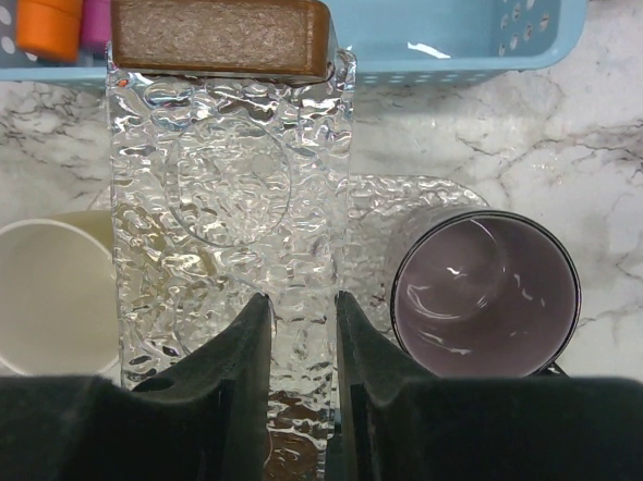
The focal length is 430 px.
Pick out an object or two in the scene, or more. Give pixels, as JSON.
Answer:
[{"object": "clear embossed tray", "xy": [229, 202]}]

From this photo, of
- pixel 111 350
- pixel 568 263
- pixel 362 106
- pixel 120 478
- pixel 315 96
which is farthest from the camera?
pixel 362 106

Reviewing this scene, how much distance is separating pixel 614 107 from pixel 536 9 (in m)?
0.104

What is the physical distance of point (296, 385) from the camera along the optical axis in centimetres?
14.5

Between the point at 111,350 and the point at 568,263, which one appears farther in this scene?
the point at 111,350

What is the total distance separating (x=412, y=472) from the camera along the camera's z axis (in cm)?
4.1

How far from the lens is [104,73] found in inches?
8.06

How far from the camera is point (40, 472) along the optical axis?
3.2 cm

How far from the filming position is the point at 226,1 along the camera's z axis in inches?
4.35

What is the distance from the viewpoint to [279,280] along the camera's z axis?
0.139 meters

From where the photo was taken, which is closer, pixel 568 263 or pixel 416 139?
pixel 568 263

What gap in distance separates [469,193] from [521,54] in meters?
0.088

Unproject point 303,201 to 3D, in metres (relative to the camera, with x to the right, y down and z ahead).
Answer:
(-0.006, -0.012, 0.133)

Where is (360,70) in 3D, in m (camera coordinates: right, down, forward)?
(0.017, -0.076, 0.192)

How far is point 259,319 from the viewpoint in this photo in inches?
4.53

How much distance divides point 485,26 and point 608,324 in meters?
0.215

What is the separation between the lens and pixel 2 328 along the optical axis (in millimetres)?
207

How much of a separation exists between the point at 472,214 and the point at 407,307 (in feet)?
0.351
